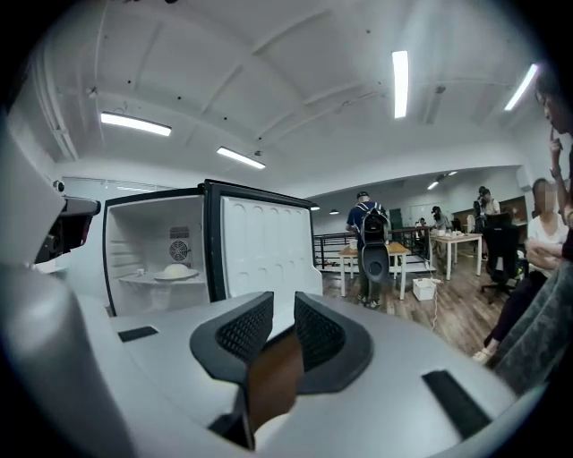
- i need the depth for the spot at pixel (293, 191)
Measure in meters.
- 3.963 meters.
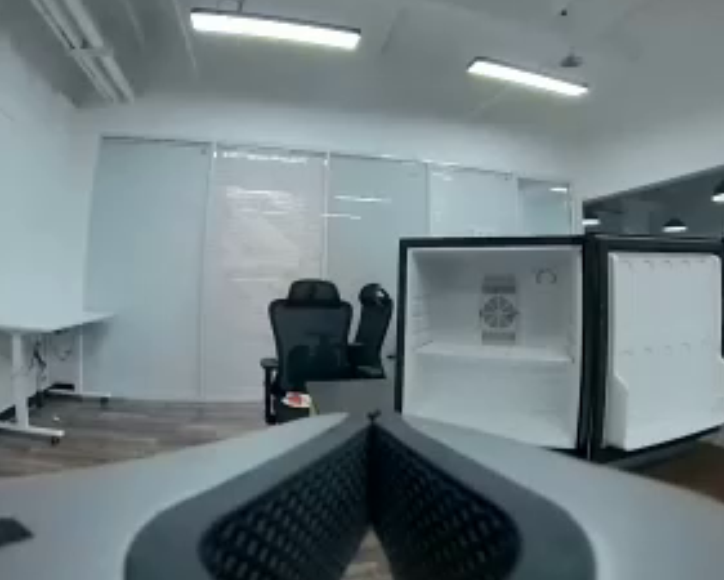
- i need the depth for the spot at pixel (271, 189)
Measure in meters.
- 3.593 meters.
